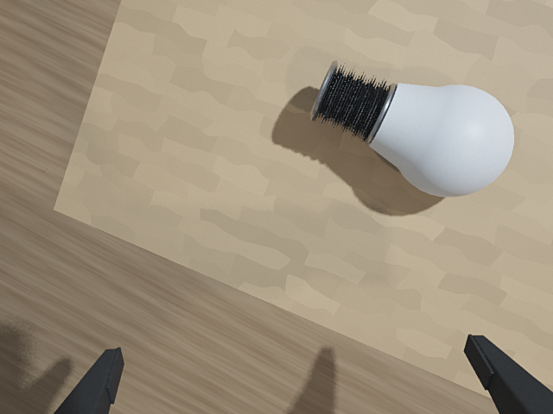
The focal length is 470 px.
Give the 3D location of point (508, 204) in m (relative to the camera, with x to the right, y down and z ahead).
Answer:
(0.098, -0.001, 0.206)

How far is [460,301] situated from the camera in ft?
0.70

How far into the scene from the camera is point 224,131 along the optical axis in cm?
21.4

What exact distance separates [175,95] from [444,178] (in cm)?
12.2

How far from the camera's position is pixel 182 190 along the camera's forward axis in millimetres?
218

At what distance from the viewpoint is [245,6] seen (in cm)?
20.7

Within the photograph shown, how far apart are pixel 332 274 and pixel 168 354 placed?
90 millimetres

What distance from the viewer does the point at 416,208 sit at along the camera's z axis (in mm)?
210

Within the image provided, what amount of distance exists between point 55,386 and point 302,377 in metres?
0.13

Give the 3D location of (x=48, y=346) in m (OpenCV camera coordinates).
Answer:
(-0.117, 0.072, 0.233)

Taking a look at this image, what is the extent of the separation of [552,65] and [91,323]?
0.24 m

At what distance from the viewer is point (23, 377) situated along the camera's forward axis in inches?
9.32

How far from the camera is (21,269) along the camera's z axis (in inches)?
9.08

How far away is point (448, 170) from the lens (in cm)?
16.9

